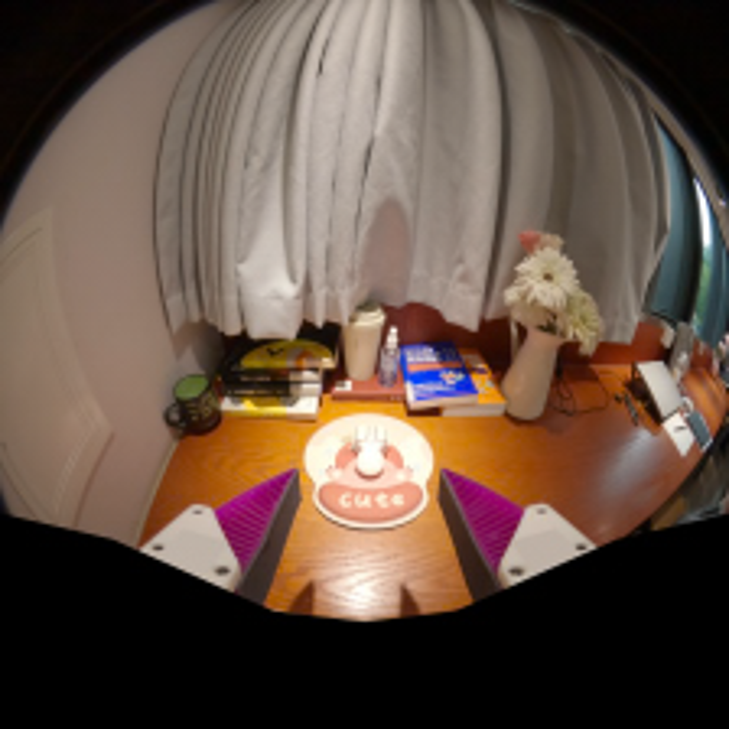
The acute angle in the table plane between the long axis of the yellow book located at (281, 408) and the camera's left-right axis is 1°.
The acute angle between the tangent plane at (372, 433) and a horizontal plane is 18°.
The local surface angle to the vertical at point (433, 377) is 83°.
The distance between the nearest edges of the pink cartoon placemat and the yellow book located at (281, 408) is 1.1 inches.
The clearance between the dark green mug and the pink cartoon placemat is 7.4 inches.
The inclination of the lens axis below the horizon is 35°.
